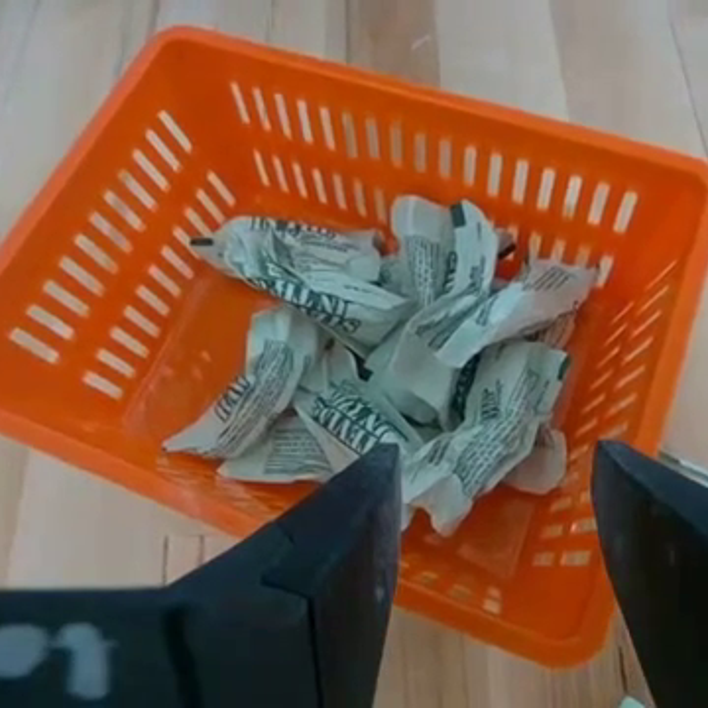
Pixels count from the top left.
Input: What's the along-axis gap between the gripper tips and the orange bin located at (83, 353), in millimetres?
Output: 64 millimeters
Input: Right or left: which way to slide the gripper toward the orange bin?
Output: left
